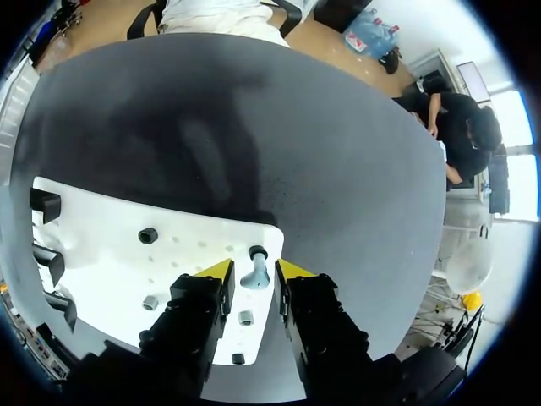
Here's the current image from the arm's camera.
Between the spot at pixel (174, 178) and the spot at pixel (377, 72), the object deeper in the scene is the spot at pixel (377, 72).
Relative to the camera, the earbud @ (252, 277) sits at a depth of 4 inches.
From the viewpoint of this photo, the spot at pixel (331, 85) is 6 inches away.
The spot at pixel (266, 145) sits 5 inches from the camera.
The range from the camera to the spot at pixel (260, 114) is 5 inches.
